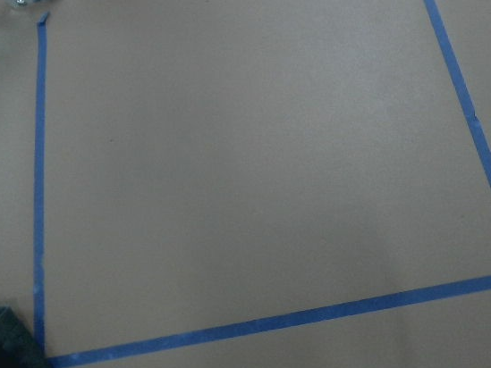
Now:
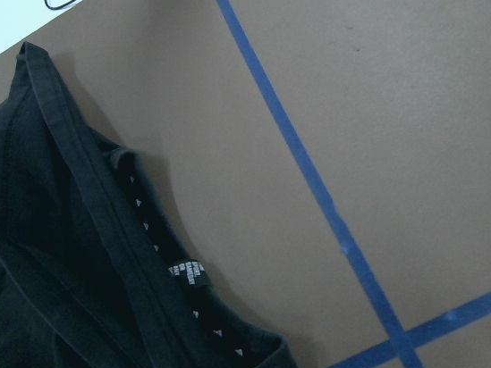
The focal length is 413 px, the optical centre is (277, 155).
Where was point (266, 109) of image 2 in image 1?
[32, 164]
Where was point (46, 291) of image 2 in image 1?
out of view
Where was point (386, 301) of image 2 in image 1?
[44, 334]
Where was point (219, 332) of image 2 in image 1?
out of view
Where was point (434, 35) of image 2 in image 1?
[162, 148]
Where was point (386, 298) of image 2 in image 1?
[44, 332]
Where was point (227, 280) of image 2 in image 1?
out of view
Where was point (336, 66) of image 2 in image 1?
[92, 148]
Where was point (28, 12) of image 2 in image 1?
out of view
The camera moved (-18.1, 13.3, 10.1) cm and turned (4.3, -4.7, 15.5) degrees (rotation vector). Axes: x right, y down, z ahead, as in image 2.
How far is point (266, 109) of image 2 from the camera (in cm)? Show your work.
In image 1: (32, 164)
Lens distortion: small
Without the rotation = (32, 164) rotated by (-4.3, 4.7, -15.5) degrees = (88, 252)
Shift in x = 88 - 266 = -178 px
Pixels from centre = 88 - 277 = -189 px
Depth = (focal length * move right - pixels from centre * move ahead) / shift = (413 * (-18.1) - (-189) * 10.1) / (-178) = (-7475.3 - (-1908.9)) / (-178) = -5566.4 / (-178) = 31.3 cm
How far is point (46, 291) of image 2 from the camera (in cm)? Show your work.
In image 1: out of view, so can't triangulate
Estimated depth: about 28.7 cm
